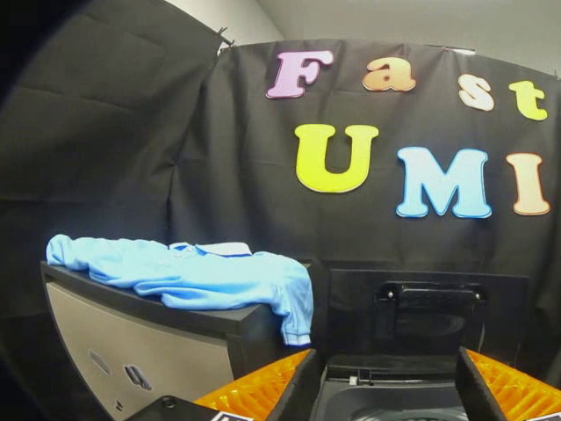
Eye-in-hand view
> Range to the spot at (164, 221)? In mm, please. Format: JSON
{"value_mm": 1088}
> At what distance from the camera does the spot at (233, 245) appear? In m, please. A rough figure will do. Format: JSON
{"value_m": 0.51}
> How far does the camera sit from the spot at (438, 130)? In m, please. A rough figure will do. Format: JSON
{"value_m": 0.97}
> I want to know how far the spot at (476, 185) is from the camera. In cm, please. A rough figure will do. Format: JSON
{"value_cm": 88}
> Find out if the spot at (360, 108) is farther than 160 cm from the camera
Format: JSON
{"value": false}
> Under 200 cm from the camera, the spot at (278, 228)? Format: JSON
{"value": true}
